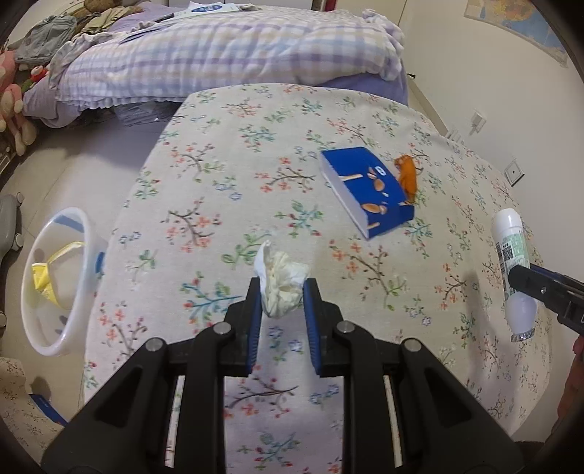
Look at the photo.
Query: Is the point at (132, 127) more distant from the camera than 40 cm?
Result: Yep
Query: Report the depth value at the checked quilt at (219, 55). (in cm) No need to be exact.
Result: Estimated at 35 cm.
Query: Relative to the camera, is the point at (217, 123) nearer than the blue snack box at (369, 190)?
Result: Nope
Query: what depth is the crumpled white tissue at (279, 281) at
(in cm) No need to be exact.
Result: It's about 12 cm away.
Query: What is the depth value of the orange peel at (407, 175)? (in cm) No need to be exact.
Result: The depth is 23 cm.
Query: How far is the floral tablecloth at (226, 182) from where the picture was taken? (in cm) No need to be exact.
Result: 22 cm or so.
